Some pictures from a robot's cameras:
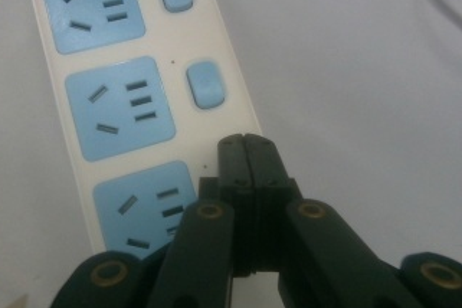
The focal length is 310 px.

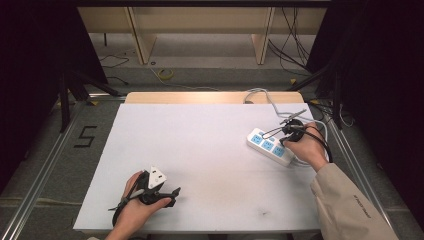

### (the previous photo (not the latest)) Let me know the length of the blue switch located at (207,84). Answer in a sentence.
The object referred to as the blue switch located at (207,84) is roughly 1.8cm long.

